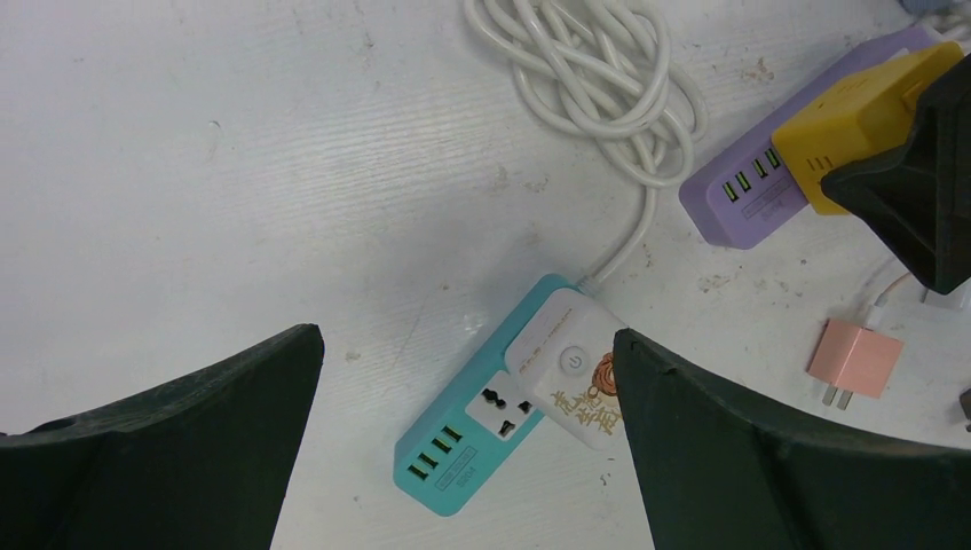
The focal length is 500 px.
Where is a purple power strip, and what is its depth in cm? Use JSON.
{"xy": [736, 212], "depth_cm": 28.8}
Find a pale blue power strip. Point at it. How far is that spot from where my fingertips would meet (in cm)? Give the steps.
Where the fingertips would meet: at (465, 337), depth ≈ 14.9 cm
Pale blue power strip: at (454, 449), depth ≈ 29.5 cm
Forward = object depth - fingertip depth = 29.5 - 14.9 = 14.6 cm
Right of the fingertips ≈ -1.2 cm
Down from the fingertips ≈ 8.4 cm
Total distance = sqrt(forward^2 + right^2 + down^2) = sqrt(14.6^2 + (-1.2)^2 + 8.4^2) = 16.9 cm
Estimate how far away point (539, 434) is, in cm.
33.3
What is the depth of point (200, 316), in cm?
29.4
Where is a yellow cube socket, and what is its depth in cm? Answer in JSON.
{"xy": [854, 123], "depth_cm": 23.0}
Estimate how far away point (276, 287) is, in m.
0.296
